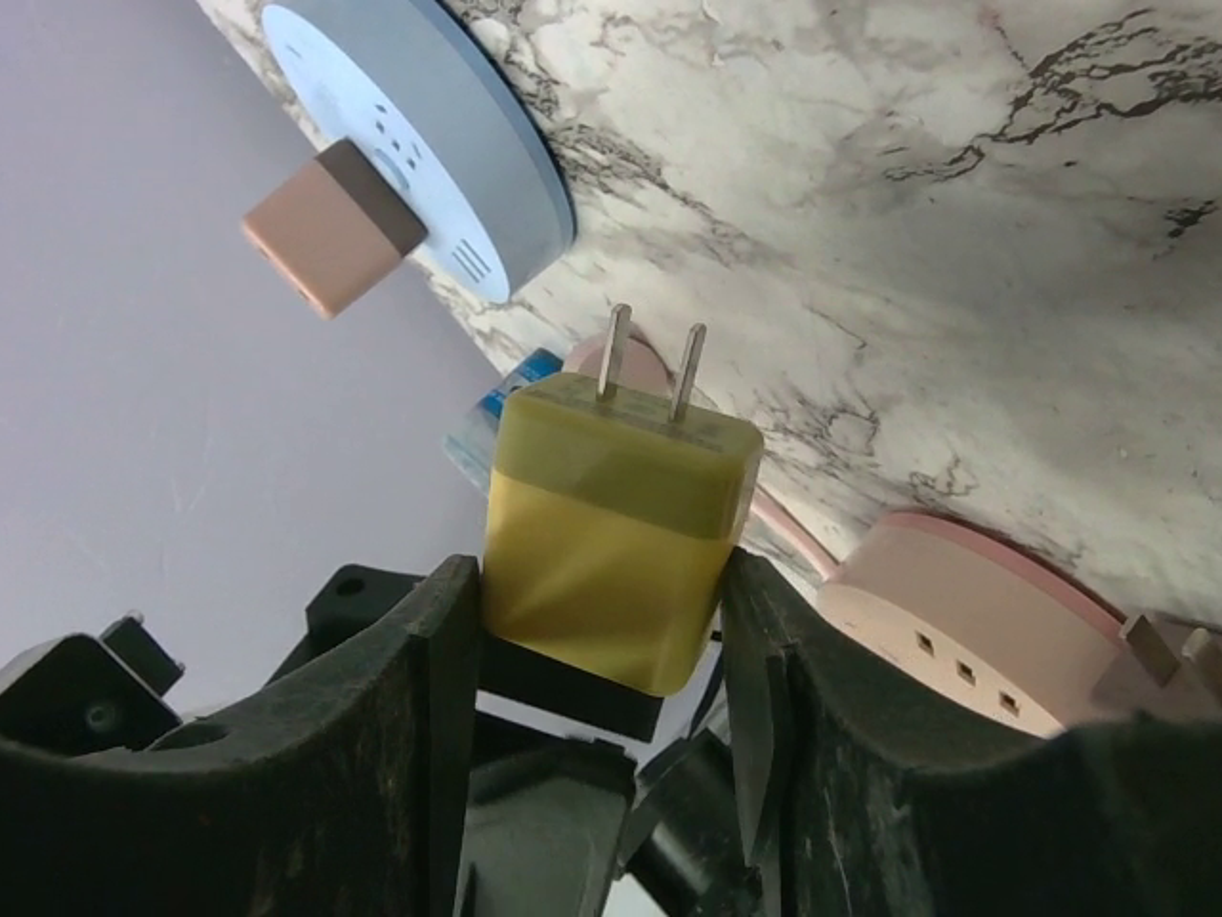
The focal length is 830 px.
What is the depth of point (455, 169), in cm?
21.8
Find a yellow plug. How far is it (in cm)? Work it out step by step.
Pixel: (627, 469)
Edges: (495, 455), (740, 529)
Size in the image = √((740 - 495)² + (529 - 455)²) = 256 px
Real size ≈ 4.0 cm
Depth = focal length × real size / size in the image = 830 × 4.0 / 256 = 13.0 cm
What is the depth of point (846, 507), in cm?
26.8
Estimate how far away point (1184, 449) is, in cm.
13.4
